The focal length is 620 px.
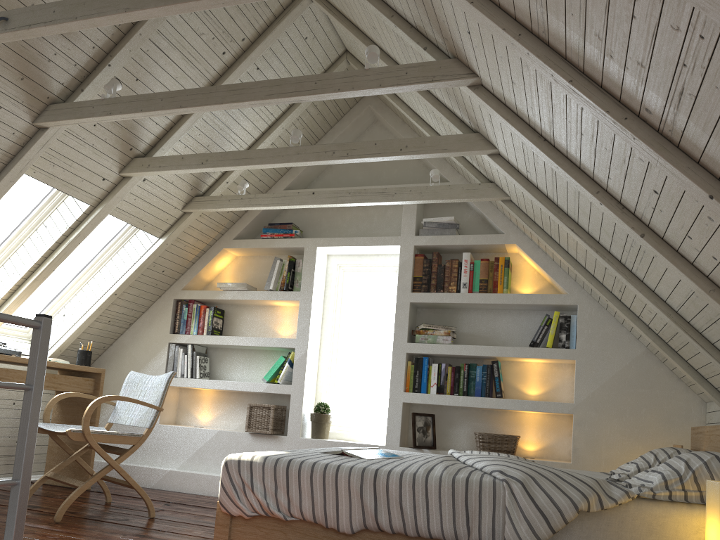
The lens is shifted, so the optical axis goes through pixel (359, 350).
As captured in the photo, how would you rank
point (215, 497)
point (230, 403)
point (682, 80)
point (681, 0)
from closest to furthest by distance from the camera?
point (681, 0)
point (682, 80)
point (215, 497)
point (230, 403)

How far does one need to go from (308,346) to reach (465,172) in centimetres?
153

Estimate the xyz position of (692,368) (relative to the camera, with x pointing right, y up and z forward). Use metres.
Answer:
(1.63, -0.09, 3.03)

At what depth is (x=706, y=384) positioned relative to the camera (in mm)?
2999

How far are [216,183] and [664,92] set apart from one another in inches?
126

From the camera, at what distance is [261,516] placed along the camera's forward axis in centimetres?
222

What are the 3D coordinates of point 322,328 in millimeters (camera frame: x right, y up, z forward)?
(-270, 161, 4438)

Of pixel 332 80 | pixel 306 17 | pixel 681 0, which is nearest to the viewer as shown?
pixel 681 0

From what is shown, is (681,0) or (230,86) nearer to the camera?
(681,0)

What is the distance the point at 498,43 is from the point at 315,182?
2854 mm

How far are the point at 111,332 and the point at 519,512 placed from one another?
3.71 meters

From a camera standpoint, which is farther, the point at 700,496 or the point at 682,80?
the point at 700,496

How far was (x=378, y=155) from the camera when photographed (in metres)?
3.00

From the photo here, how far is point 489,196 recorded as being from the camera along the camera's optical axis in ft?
11.2

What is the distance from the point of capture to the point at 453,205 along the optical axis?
167 inches

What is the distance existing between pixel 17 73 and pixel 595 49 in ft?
8.10

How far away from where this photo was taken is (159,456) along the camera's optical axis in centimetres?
450

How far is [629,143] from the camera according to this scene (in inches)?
61.9

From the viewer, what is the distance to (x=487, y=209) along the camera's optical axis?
3954 millimetres

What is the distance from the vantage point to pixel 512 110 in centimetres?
224

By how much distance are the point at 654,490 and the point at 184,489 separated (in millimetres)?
3278

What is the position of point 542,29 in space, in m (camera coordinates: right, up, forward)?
(0.46, 0.82, 1.58)

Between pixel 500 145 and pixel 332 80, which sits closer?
pixel 332 80
